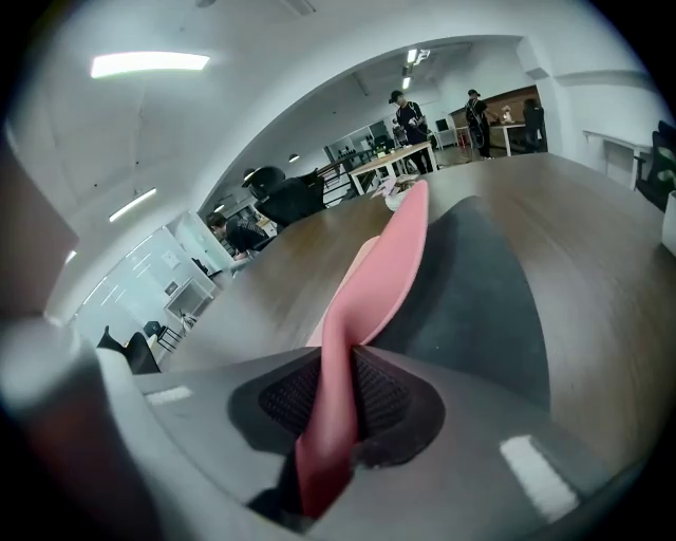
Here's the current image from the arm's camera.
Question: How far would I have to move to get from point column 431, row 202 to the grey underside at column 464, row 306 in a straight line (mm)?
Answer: ~263 mm

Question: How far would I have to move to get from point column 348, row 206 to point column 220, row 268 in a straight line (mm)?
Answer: ~5689 mm

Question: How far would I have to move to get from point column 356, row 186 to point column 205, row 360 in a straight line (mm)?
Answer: ~2565 mm

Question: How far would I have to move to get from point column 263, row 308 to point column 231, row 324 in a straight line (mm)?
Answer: ~98 mm

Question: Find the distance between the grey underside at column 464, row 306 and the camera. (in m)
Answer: ~0.114 m

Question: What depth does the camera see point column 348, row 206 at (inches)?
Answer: ~21.9 in

